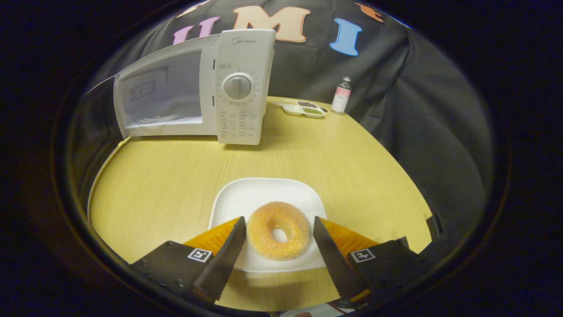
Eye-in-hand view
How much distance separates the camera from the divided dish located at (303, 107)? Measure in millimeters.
475 millimeters
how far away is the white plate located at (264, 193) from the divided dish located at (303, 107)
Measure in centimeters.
40.7 centimeters
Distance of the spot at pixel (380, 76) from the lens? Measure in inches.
20.0 inches
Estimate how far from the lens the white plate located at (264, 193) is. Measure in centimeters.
19.3 centimeters
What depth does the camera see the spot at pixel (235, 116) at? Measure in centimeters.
21.7 centimeters
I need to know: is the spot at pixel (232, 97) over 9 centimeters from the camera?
Yes
